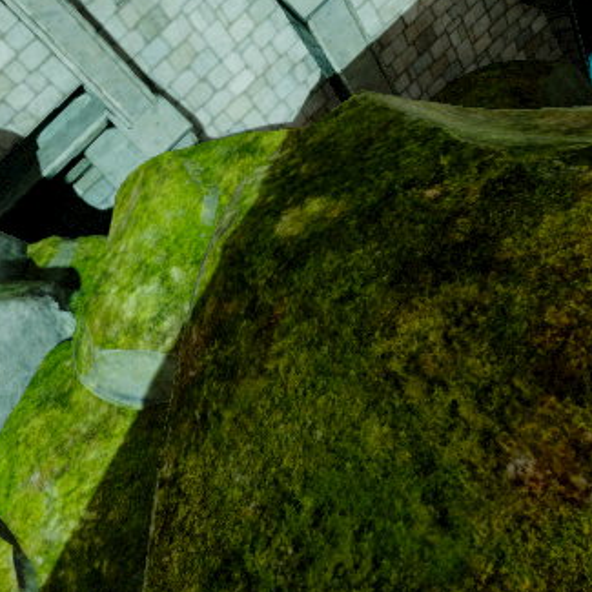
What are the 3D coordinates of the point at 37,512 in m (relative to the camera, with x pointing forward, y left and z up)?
(4.72, 2.08, -1.70)

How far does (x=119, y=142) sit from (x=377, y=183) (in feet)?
22.8

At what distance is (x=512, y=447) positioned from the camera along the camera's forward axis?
184cm

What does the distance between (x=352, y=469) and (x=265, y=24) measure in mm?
8370

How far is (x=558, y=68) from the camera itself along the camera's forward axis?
964 centimetres

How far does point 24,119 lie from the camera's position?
8.68 meters

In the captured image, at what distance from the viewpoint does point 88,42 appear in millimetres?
7077

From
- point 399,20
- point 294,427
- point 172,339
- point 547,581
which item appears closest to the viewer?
point 547,581

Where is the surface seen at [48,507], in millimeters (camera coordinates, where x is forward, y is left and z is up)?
(4715, 1987, -1650)

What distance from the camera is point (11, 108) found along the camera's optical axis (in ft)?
27.8

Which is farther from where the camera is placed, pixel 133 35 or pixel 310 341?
pixel 133 35

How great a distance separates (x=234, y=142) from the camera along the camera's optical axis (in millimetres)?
4977

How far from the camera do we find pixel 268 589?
2.02 meters

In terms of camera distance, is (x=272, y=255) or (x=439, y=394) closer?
(x=439, y=394)

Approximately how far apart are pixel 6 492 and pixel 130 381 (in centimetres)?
148

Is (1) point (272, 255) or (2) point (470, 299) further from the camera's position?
(1) point (272, 255)

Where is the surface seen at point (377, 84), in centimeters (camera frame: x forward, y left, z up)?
(968, -137, 362)

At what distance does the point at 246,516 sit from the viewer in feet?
7.15

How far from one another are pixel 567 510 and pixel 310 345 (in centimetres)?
98

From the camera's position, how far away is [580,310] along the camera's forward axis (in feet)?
6.23

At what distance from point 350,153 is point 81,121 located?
6957mm

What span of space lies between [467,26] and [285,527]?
11.0 m

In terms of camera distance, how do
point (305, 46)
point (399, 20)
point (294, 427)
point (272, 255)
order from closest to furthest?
1. point (294, 427)
2. point (272, 255)
3. point (305, 46)
4. point (399, 20)
